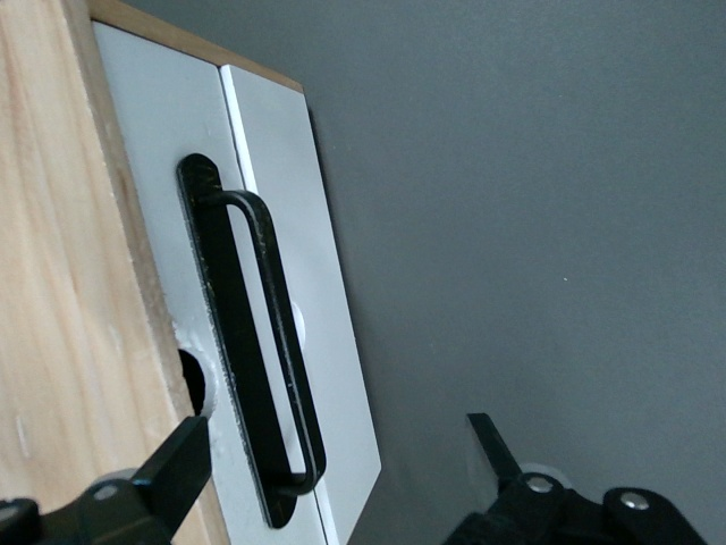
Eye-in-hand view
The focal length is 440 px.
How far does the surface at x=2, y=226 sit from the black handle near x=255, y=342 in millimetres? That's roughly 127 millimeters.
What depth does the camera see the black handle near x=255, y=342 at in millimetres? Maybe 246 millimeters.
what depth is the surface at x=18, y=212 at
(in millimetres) It's roughly 189 millimeters from the lens.
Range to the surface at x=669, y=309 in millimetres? About 307 millimeters.
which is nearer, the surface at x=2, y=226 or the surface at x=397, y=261 That's the surface at x=2, y=226.
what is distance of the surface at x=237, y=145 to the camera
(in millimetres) Looks like 257 millimeters.
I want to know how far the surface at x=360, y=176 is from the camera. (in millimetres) It's 356 millimeters away.
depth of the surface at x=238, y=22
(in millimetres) Somewhere near 361 millimeters.
